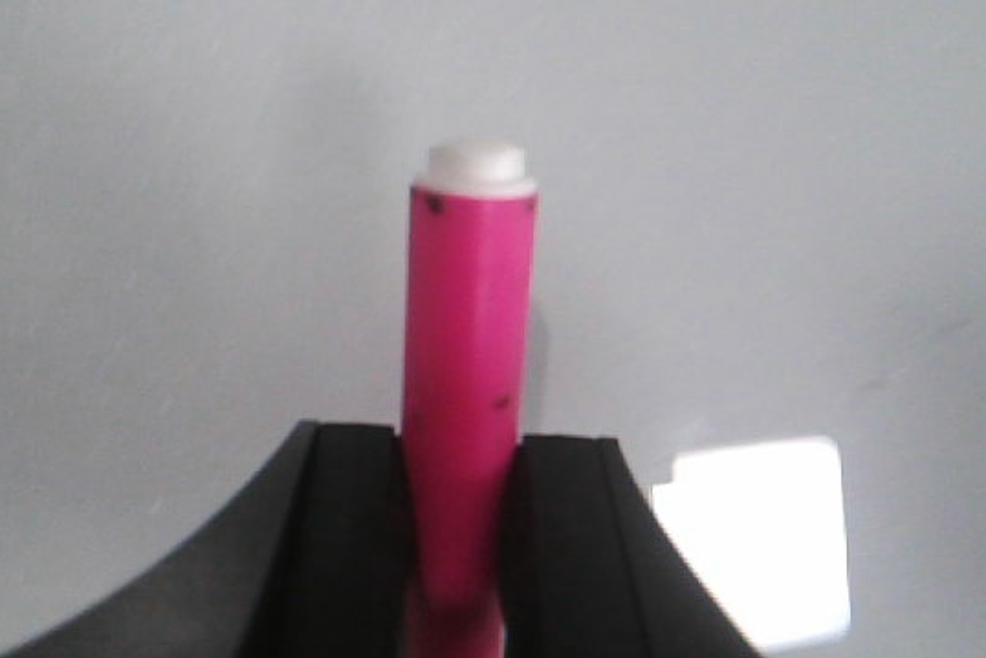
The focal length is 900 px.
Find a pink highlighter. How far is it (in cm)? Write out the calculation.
Position in the image: (470, 394)
Edge pixels: (405, 459), (510, 463)
Size in pixels = sqrt((510 - 405)^2 + (463 - 459)^2) = 105 px
Real size ≈ 1.2 cm
Depth = focal length * real size / size in pixels = 900 * 1.2 / 105 = 10.3 cm
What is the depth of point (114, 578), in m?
0.156
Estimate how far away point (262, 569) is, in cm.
8.1
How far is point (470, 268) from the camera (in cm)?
9.5
